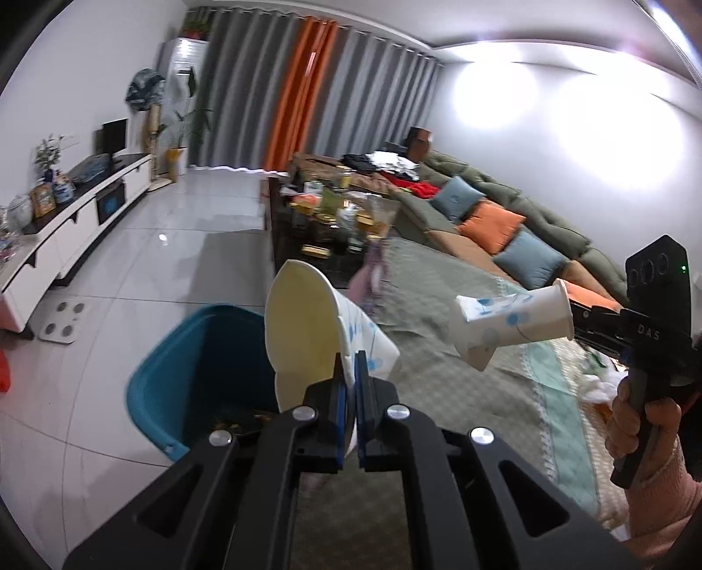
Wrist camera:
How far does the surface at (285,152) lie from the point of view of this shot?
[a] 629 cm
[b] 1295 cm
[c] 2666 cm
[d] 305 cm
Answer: d
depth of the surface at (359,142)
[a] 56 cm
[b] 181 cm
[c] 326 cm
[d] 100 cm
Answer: c
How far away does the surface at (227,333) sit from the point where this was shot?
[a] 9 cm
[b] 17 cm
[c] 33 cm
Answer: c
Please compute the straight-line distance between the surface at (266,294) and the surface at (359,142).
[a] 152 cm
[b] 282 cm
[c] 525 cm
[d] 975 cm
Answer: b
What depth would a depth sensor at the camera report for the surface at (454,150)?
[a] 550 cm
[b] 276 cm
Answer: b
